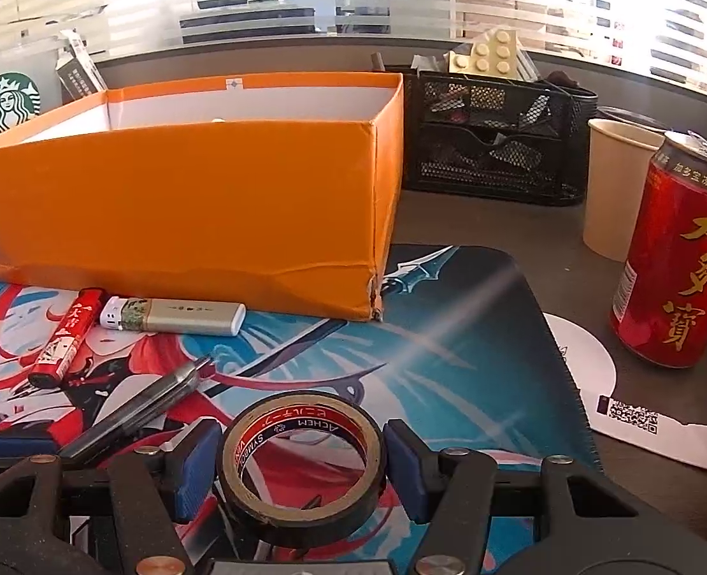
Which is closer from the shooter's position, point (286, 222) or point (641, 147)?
point (286, 222)

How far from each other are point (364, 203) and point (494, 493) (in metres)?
0.150

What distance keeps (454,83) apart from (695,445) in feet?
1.073

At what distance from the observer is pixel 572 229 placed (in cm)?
36.4

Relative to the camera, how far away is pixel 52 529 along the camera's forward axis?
0.054m

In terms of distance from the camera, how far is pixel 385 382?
8.22 inches

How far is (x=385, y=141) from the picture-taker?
231mm

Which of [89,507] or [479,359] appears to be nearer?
[89,507]

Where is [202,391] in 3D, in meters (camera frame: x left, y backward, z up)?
(0.067, -0.201, -0.046)

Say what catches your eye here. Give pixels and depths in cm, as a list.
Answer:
- tape roll (304, 466): 16.8 cm

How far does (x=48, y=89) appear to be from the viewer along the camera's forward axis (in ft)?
1.258

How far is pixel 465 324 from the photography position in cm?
24.6

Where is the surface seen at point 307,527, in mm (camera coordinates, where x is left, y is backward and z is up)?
(10, -108, -60)

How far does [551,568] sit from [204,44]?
555 mm

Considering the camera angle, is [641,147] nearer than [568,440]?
No

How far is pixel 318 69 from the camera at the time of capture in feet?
1.545

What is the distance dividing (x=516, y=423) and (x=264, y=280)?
5.48 inches

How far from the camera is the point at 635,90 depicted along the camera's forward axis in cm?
42.0
